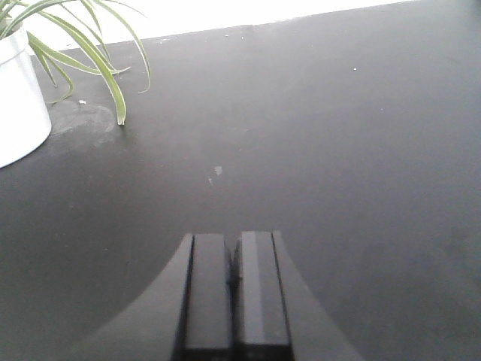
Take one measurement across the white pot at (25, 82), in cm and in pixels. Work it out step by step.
Real size ≈ 14.0 cm
Endpoints: (25, 31), (25, 155)
Size in pixels = 155 − 31 = 124 px
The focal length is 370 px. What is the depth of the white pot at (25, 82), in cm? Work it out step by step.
Distance from the camera = focal length × real size / size in pixels = 370 × 14.0 / 124 = 41.8 cm
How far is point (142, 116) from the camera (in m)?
0.491
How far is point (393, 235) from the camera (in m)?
0.279
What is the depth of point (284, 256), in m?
0.104
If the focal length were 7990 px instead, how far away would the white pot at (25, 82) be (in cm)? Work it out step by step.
Distance from the camera = focal length × real size / size in pixels = 7990 × 14.0 / 124 = 902.1 cm
